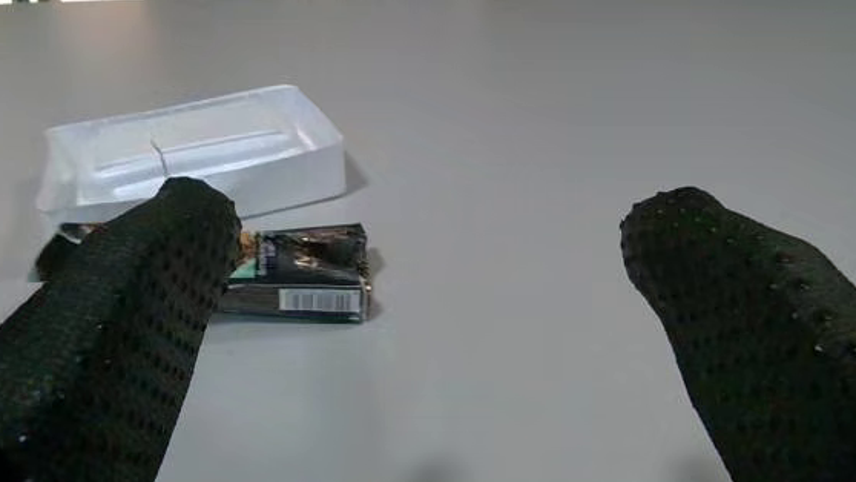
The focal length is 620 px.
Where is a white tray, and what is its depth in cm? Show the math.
Location: (189, 160)
Opposite edges: (39, 193), (341, 136)
Apparent size = √((341 - 39)² + (193 - 136)²) = 307 px
Real size ≈ 14.5 cm
Distance = focal length · real size / apparent size = 620 · 14.5 / 307 = 29.3 cm
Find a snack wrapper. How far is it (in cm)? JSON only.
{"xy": [295, 270], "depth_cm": 23.9}
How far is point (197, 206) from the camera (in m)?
0.090
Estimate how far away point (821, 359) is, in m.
0.063
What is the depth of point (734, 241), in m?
0.079
